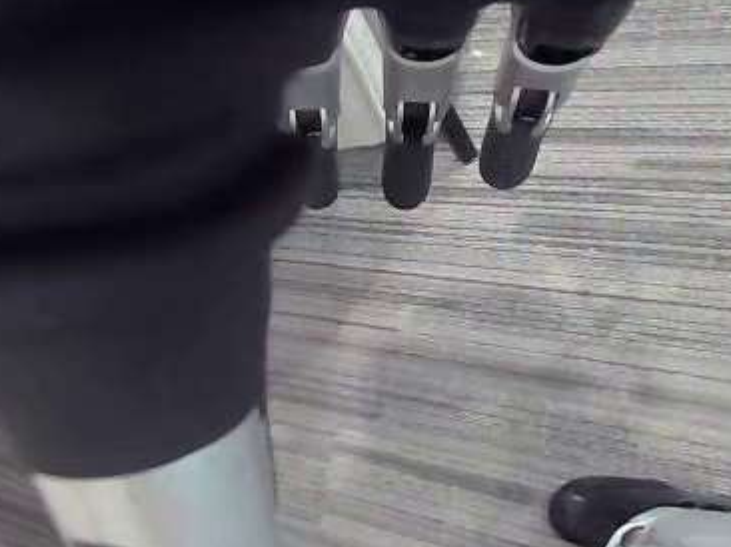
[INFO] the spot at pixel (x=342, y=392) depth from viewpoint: 65.4 cm.
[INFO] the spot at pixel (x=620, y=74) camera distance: 65.2 cm.
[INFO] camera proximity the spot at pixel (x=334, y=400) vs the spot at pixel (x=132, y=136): The spot at pixel (x=132, y=136).
